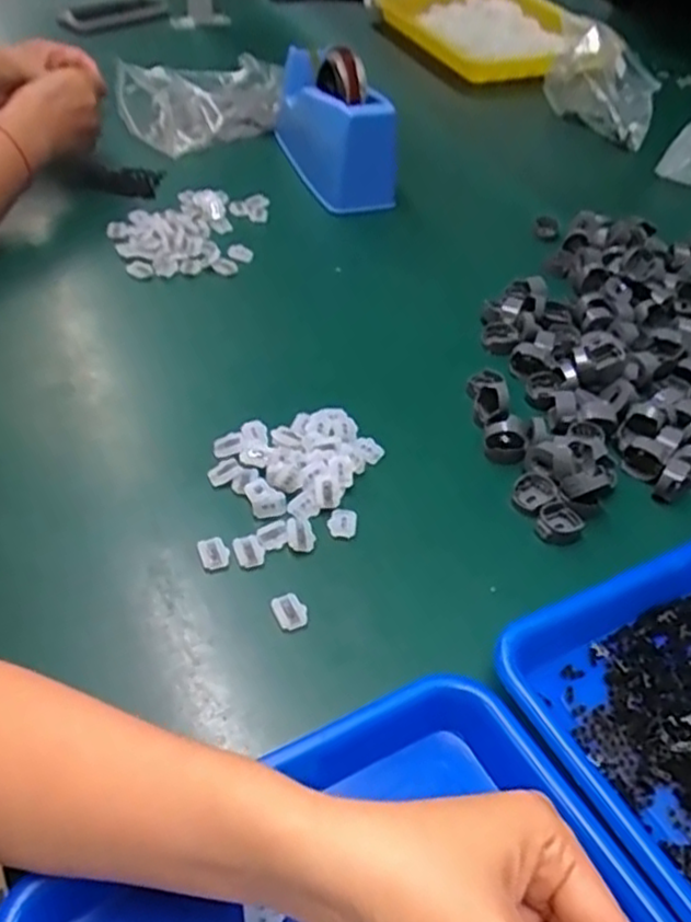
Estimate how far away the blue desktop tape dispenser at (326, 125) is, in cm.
76.6
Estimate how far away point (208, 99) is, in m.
0.85
